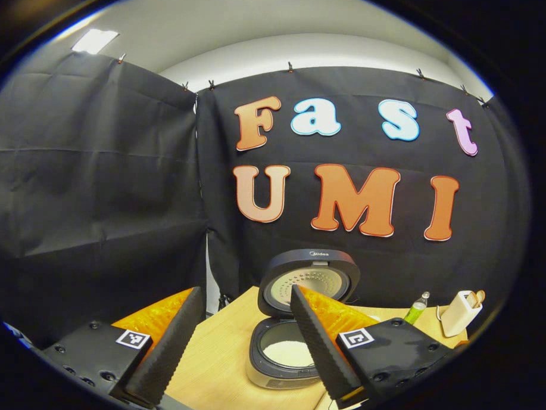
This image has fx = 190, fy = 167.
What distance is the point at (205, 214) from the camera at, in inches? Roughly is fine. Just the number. 44
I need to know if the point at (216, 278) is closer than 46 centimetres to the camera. No.
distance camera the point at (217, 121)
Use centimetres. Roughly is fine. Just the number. 105
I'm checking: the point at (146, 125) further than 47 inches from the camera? No.
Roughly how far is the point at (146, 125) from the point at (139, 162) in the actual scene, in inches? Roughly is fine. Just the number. 9
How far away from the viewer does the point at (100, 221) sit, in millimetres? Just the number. 508
